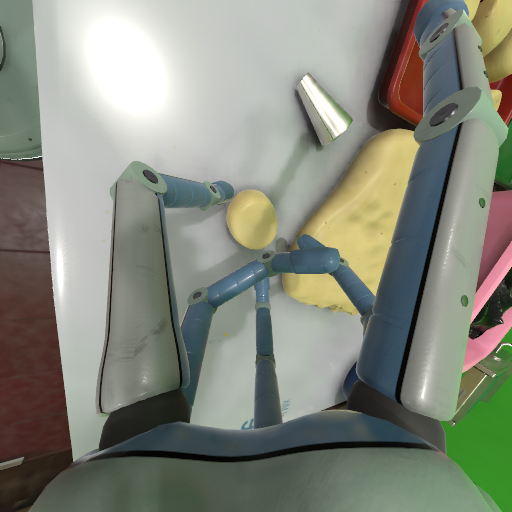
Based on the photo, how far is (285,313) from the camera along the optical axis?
0.29 m

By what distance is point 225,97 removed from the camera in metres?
0.16

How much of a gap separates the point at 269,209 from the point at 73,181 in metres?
0.15

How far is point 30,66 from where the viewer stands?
1.327 ft

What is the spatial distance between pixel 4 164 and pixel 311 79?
3.155 feet

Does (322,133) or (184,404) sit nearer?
(184,404)

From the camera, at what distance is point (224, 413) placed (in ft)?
1.05

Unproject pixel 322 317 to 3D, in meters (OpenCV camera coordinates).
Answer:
(0.111, 0.102, 0.328)

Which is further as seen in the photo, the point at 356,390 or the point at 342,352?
the point at 342,352

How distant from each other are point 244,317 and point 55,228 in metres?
0.20

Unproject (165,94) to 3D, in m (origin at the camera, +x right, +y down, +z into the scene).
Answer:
(-0.066, -0.117, 0.143)

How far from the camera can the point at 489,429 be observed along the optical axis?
2.056ft

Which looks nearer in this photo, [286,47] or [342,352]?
[286,47]

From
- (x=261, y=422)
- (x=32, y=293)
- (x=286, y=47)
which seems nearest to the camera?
(x=261, y=422)

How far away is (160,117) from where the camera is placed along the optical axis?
147 mm

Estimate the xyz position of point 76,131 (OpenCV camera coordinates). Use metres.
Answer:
(-0.121, -0.084, 0.132)

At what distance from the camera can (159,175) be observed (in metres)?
0.08

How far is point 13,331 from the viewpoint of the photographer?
2.618ft

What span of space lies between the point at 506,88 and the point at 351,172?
0.28 m

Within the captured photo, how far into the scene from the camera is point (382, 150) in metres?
0.20

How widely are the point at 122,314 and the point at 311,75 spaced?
9.25 inches

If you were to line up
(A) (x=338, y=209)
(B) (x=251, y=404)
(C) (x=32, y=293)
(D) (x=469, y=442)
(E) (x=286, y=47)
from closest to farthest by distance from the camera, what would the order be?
(E) (x=286, y=47), (A) (x=338, y=209), (B) (x=251, y=404), (D) (x=469, y=442), (C) (x=32, y=293)
